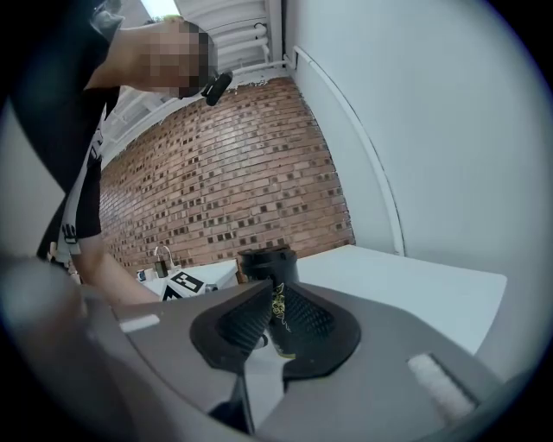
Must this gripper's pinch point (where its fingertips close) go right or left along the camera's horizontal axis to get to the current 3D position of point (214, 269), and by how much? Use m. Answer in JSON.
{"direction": "left", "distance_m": 0.390}

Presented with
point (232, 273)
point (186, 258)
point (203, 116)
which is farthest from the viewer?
point (203, 116)

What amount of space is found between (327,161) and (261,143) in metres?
0.514

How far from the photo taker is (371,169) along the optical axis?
1.698 feet

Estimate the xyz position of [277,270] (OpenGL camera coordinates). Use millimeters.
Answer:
(-2, -70, -162)

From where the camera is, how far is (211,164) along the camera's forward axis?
910 mm

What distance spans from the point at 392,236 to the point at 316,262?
1.281 ft

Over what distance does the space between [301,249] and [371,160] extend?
2.120ft

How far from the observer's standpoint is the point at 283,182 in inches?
34.74

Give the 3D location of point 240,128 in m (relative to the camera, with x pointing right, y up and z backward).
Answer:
(-0.315, 0.725, -0.928)

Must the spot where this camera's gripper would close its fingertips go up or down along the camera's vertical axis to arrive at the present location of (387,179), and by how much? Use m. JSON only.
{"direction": "up", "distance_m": 0.207}

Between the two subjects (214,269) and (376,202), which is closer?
(376,202)

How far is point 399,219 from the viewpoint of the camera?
42.6cm

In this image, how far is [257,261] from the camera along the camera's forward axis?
0.162 meters

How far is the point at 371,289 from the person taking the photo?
29.3 centimetres

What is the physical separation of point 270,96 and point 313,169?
2.781 feet

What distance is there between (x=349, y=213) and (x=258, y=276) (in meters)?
0.866

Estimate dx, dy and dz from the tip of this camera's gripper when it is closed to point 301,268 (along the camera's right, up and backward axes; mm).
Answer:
(117, -210, -523)

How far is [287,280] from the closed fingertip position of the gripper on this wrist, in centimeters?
7.1

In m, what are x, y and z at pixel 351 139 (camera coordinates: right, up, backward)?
(0.388, 0.418, -0.595)

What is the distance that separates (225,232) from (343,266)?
2.446ft

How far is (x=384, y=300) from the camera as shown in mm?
227

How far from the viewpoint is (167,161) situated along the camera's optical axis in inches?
36.67

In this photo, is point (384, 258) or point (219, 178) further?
point (219, 178)

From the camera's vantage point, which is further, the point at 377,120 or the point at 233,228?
the point at 233,228

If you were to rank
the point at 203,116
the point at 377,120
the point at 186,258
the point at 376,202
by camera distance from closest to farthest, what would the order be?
the point at 377,120, the point at 376,202, the point at 186,258, the point at 203,116

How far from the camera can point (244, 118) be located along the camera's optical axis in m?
0.936
